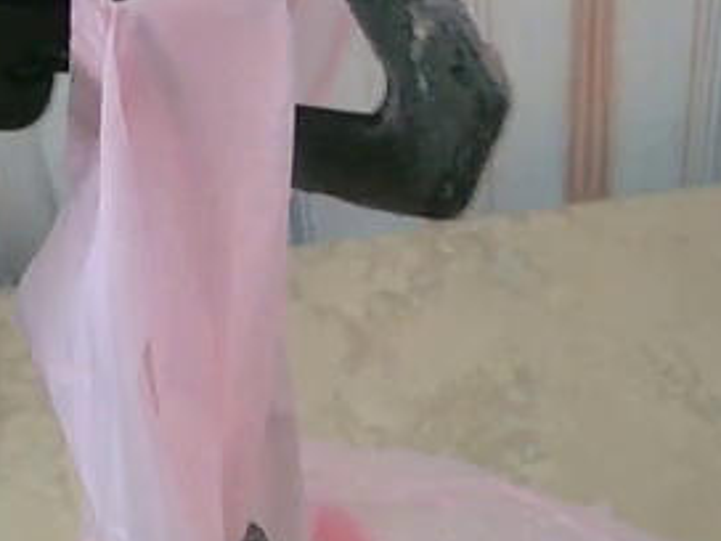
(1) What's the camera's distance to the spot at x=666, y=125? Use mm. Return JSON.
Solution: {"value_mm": 811}
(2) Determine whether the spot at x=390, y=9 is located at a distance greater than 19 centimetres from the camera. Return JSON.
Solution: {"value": false}
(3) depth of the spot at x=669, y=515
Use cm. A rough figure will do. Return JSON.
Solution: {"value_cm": 53}
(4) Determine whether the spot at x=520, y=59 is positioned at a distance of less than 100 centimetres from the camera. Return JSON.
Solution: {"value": true}
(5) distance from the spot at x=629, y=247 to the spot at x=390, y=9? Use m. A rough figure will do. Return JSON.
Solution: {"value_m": 0.62}
